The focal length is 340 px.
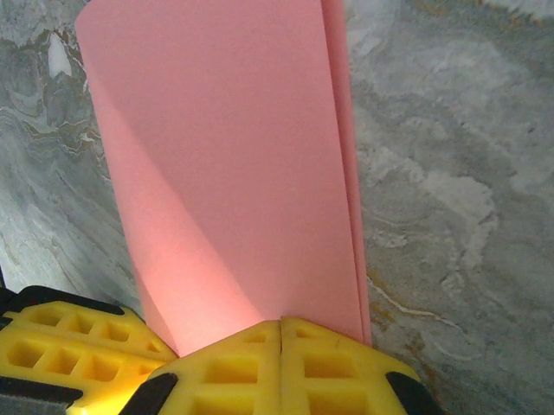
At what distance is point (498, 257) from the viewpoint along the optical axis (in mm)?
61

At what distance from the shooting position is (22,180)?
199mm

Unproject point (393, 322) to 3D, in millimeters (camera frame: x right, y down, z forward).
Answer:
(26, 26, 75)

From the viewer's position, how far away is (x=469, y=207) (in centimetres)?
6.2

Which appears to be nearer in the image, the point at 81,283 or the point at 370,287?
the point at 370,287

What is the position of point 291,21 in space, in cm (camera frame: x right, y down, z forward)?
(0.3, -4.1, 7.4)

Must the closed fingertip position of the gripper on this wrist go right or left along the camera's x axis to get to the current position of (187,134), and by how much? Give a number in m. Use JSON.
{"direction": "left", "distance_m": 0.029}

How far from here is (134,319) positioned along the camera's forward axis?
0.140 m

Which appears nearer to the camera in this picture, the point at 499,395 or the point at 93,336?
the point at 499,395

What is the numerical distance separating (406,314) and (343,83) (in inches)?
2.03

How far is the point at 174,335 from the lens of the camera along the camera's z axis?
12.9cm

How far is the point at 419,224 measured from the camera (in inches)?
2.67

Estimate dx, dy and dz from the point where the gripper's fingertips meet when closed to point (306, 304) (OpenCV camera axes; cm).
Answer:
(0.6, -1.0, -0.5)

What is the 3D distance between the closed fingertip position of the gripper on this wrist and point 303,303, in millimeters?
13

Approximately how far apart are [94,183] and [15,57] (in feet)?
0.294

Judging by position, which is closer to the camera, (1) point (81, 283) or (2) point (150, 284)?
(2) point (150, 284)

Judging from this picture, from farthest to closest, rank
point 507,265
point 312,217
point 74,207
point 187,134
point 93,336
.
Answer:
point 74,207, point 93,336, point 187,134, point 312,217, point 507,265

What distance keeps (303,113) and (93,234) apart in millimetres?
124

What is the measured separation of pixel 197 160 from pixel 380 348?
0.071 m

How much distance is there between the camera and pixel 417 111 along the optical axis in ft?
0.210

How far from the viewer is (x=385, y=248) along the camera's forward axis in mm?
73

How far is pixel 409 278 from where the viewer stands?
71 millimetres

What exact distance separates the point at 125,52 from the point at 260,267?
0.279 feet

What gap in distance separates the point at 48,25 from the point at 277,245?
14.3 centimetres

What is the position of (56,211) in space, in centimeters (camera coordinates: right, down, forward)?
(-11.7, 0.2, 17.7)

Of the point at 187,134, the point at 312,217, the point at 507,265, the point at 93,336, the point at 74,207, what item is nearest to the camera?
the point at 507,265

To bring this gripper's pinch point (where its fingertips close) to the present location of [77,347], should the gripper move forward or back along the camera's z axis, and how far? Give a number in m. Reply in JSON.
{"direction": "forward", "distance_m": 0.023}
